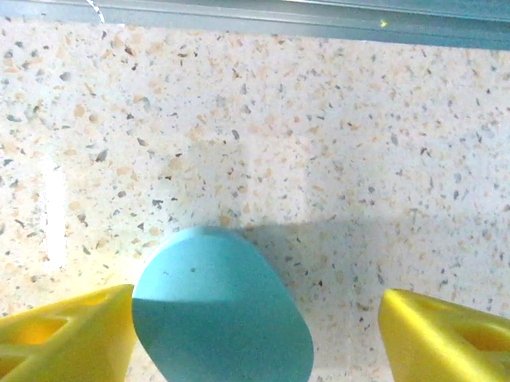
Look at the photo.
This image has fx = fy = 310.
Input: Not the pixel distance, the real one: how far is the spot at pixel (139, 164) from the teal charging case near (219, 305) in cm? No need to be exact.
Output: 5 cm
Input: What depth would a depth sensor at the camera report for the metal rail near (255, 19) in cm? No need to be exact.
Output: 11 cm
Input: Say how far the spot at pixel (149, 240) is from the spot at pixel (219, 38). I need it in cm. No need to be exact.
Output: 7 cm
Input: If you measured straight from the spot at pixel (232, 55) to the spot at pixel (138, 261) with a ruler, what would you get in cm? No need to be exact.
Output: 8 cm
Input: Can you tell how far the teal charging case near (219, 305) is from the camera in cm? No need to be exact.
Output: 8 cm
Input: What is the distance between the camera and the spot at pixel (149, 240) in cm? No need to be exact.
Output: 10 cm
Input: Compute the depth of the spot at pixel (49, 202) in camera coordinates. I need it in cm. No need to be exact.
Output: 10 cm
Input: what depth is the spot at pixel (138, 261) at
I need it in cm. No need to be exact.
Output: 10 cm
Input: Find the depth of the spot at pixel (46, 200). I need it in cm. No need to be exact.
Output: 10 cm
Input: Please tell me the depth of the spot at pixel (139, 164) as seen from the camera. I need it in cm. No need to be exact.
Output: 10 cm
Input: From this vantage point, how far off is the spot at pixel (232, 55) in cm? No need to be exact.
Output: 11 cm
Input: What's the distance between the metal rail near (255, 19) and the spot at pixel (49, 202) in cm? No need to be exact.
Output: 9 cm
